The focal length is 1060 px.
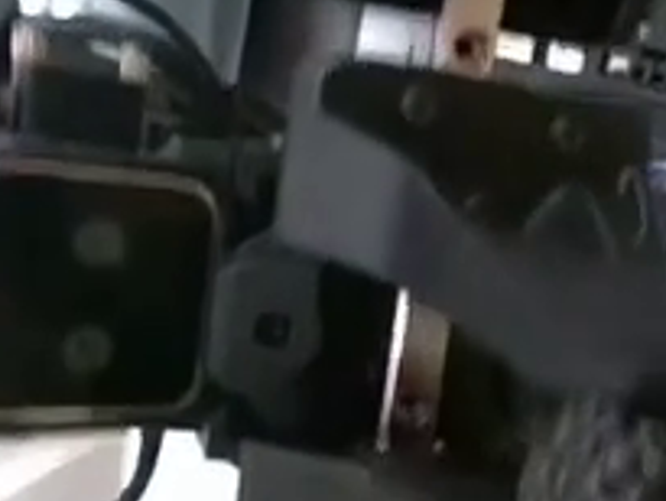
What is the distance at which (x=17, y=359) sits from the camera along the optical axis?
0.584ft

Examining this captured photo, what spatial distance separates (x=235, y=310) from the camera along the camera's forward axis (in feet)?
0.595

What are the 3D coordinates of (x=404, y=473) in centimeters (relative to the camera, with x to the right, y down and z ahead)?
(1.2, 3.7, 17.3)

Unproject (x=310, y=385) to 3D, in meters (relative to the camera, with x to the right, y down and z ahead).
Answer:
(-0.004, 0.024, 0.184)

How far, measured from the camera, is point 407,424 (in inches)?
7.16

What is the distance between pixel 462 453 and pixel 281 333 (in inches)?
1.48

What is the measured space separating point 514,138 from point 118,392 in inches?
3.13

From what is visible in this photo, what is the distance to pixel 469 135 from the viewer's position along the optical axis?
0.556 ft

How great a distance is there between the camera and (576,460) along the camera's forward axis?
11.6 cm

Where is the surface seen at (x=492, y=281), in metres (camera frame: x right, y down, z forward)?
(0.022, 0.004, 0.145)

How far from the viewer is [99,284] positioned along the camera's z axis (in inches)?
7.16

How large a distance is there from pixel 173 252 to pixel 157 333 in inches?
0.57

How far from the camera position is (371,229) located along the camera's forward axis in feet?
0.541

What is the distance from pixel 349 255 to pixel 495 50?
0.046m

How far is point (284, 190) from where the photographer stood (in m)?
0.178

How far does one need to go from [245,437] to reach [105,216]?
4.4 cm

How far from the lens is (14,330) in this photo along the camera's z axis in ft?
0.582
